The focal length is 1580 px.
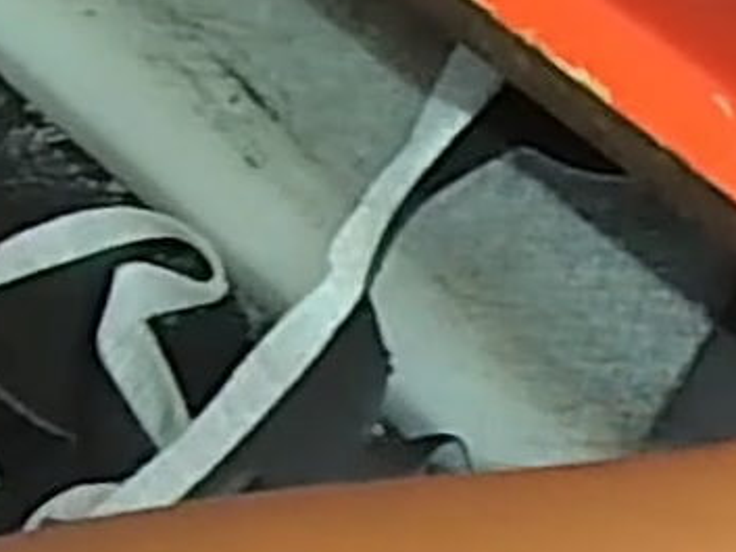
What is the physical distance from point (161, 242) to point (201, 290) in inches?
0.87

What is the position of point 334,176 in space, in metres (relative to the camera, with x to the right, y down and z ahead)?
(-0.011, -0.032, 0.511)

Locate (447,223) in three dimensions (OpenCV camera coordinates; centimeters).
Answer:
(2.5, -1.7, 50.6)

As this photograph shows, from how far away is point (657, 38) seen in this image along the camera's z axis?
1.477 feet

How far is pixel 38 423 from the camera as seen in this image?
1.608 ft

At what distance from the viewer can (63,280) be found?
0.51 metres

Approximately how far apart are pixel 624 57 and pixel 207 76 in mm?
143

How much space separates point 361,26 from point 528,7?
0.08 meters

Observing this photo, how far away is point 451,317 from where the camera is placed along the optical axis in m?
0.49

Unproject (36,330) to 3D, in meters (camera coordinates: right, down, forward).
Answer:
(-0.106, 0.017, 0.504)

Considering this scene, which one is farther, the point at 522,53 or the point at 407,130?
the point at 407,130

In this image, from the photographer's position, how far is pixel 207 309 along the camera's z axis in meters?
0.52

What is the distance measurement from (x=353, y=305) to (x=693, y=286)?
4.30 inches

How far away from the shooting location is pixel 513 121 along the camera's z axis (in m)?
0.52

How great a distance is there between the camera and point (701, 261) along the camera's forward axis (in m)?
0.51

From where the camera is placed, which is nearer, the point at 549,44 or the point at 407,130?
the point at 549,44

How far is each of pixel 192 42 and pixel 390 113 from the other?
0.232 ft

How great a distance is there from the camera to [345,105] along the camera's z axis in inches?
20.54

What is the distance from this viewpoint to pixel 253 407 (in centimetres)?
47.6

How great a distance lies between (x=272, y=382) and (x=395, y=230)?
6.3cm
